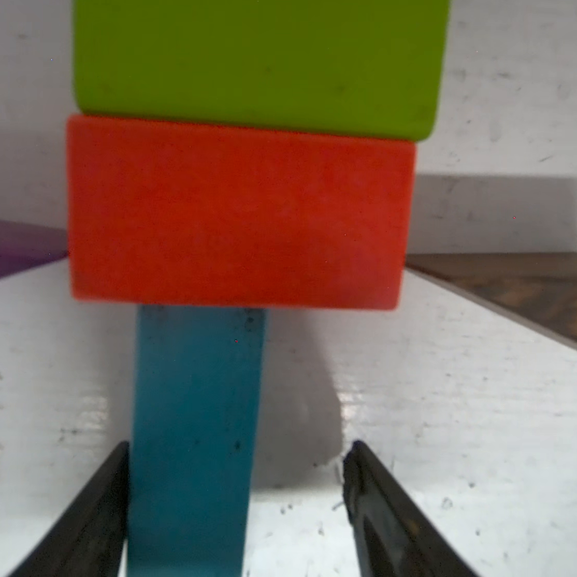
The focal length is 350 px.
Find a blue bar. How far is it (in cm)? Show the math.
Location: (194, 412)
Edge pixels: (131, 439), (254, 446)
Apparent span = sqrt((254 - 131)**2 + (446 - 439)**2) = 123 px
True span ~ 2.8 cm
Distance from the camera = focal length * true span / apparent span = 350 * 2.8 / 123 = 8.0 cm
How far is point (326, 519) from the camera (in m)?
0.10
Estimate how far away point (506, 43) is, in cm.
8.7
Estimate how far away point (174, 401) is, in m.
0.08
